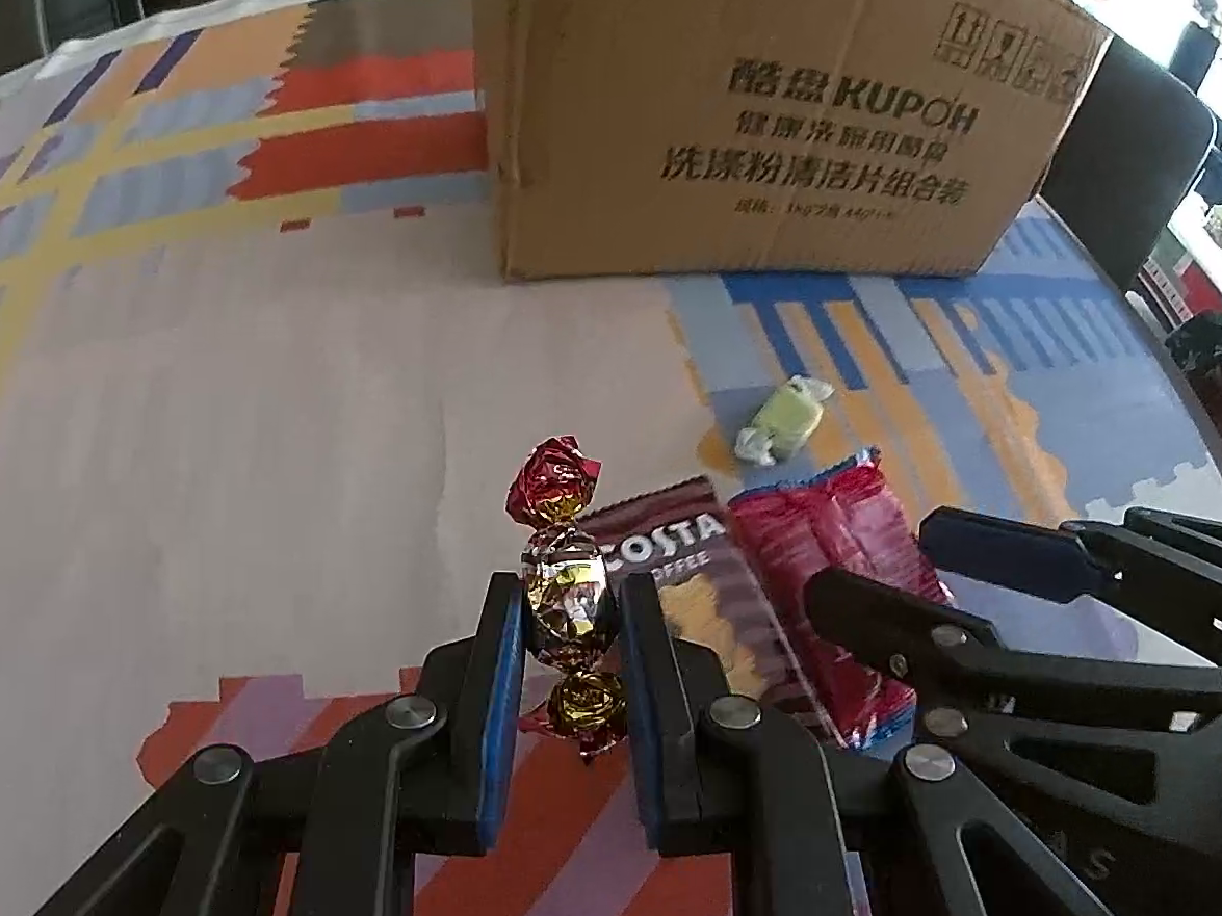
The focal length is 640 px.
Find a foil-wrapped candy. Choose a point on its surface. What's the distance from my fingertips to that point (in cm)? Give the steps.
Where the fingertips would meet: at (569, 597), depth ~ 13.1 cm
Foil-wrapped candy: at (564, 570), depth ~ 11.3 cm
Ahead = object depth - fingertip depth = 11.3 - 13.1 = -1.8 cm
Right of the fingertips ~ -0.1 cm
Down from the fingertips ~ -1.0 cm
Distance = sqrt(ahead**2 + right**2 + down**2) = sqrt((-1.8)**2 + (-0.1)**2 + (-1.0)**2) = 2.1 cm
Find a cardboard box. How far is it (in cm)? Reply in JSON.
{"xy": [725, 63], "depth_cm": 16.3}
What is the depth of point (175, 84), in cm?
34.0
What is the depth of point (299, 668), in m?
0.15
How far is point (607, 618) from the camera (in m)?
0.11
